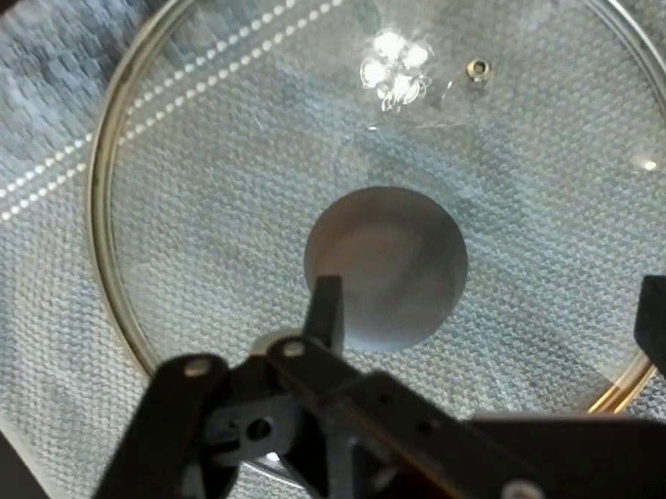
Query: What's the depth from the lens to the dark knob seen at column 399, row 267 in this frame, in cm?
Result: Roughly 19.1 centimeters from the viewpoint.
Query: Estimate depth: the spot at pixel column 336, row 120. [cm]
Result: 22.9 centimeters from the camera.
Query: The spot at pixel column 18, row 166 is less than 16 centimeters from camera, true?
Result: no
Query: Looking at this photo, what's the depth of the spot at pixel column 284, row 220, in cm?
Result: Roughly 24.5 centimeters.
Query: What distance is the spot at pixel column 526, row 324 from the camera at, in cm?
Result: The depth is 24.3 centimeters.
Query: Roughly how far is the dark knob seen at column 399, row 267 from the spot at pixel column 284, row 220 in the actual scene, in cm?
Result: roughly 7.3 centimeters
